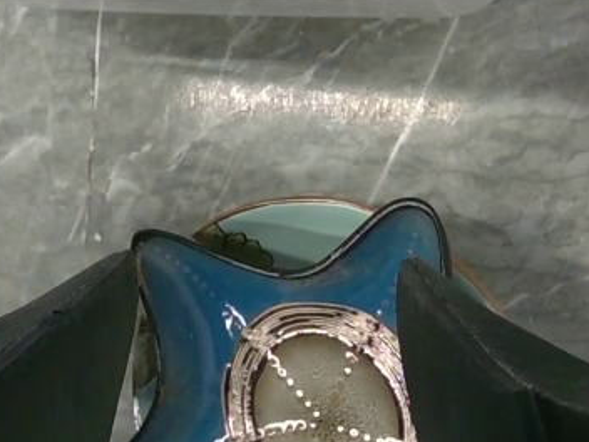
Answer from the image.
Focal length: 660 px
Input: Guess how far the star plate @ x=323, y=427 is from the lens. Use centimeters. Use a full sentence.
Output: The distance from the camera to the star plate @ x=323, y=427 is 29.5 cm.
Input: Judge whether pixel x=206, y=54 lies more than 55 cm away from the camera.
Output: no
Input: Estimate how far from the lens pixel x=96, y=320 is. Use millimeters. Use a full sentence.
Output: The camera sees pixel x=96, y=320 at a depth of 119 mm.
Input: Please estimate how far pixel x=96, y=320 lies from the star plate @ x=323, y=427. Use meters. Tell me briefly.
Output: Straight-line distance, pixel x=96, y=320 to the star plate @ x=323, y=427: 0.197 m.
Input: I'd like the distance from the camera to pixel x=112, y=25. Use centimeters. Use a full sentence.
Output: In this image, the depth of pixel x=112, y=25 is roughly 38.2 cm.
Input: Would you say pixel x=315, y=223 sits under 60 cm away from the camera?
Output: yes
